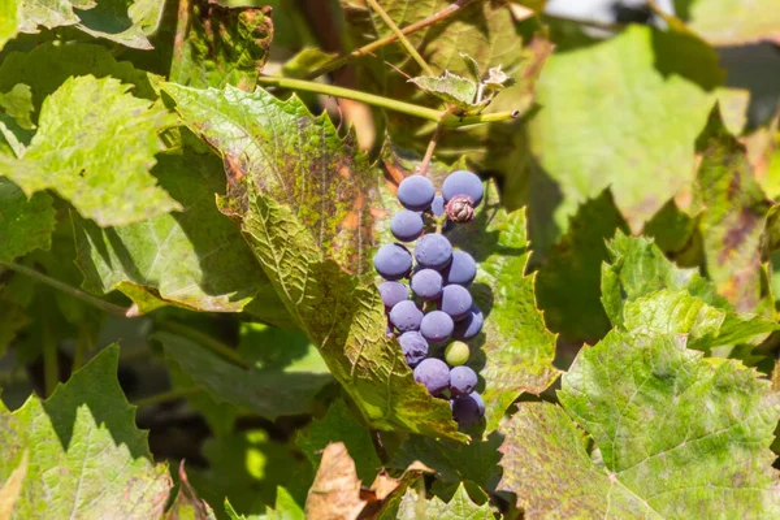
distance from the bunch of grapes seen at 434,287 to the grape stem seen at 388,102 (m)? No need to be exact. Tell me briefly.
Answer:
Around 0.08 metres, point to point.
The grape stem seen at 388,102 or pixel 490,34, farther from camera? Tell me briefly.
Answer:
That would be pixel 490,34.
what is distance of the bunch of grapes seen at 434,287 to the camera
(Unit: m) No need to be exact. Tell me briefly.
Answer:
Somewhere near 0.52 metres.
